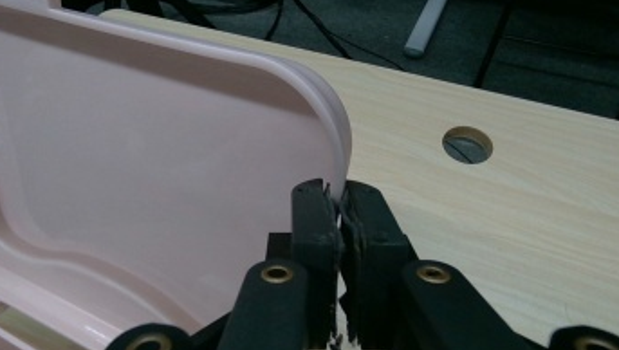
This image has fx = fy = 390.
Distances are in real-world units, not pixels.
A straight line from pixel (244, 206) to pixel (264, 300) would be 111 millimeters long.
The distance from the camera to pixel (251, 190) is 168 millimeters.
From the viewpoint of this photo, pixel (264, 300) is 64 millimeters away.
Between pixel (356, 94) and pixel (222, 226), the distance is 313 millimeters.
